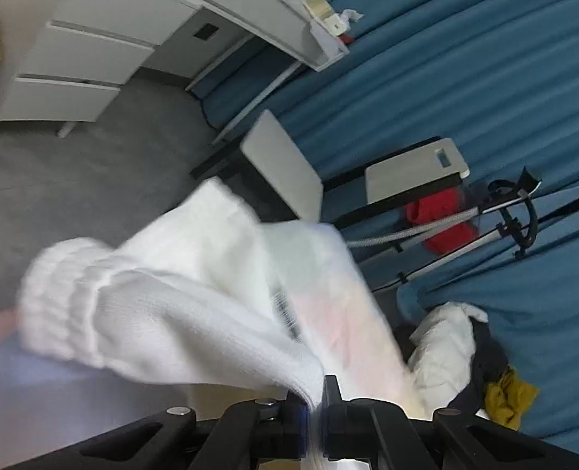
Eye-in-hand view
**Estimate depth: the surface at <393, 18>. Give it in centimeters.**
158.9 centimeters

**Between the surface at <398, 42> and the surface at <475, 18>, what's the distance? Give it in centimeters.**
36.7 centimeters

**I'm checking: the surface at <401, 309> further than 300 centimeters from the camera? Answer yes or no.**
no

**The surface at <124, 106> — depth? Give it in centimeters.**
147.6 centimeters

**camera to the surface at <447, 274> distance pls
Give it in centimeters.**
163.4 centimeters

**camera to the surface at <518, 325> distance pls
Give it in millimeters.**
1530 millimeters

